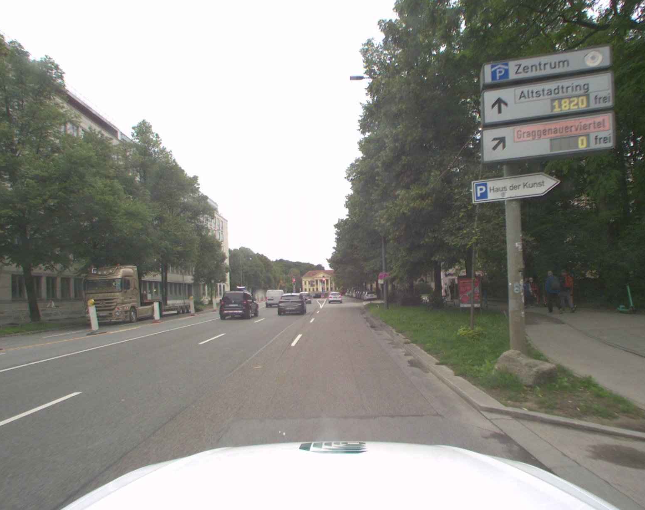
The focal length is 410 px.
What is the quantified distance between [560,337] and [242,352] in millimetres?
8085

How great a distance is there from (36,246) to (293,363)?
74.1 ft

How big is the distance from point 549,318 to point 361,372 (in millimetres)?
10681

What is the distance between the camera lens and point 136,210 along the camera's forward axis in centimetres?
2682

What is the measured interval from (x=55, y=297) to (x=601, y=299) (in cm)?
4240

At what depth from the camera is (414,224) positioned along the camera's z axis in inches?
630

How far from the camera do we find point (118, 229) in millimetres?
28447

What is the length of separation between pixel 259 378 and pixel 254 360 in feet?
6.43

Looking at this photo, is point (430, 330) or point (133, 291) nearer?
point (430, 330)

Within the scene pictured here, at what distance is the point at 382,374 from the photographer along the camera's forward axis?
7.21m

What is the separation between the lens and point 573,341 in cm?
939

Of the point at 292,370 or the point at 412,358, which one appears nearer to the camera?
the point at 292,370

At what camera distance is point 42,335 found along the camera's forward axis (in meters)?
19.5

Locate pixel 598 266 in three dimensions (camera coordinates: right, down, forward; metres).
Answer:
(12.71, 0.57, 18.49)

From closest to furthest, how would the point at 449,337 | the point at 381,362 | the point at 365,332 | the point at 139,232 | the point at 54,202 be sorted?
the point at 381,362
the point at 449,337
the point at 365,332
the point at 54,202
the point at 139,232

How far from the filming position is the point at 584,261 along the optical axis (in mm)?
21021

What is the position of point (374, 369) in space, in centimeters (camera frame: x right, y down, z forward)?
(101, 220, 770)

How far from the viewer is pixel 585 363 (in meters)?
6.95

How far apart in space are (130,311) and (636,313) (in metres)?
26.5

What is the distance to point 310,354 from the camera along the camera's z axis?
975 cm

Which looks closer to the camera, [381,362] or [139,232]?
[381,362]

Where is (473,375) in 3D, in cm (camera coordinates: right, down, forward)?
(239, 188, 625)

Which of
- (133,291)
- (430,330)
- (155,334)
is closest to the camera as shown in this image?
(430,330)
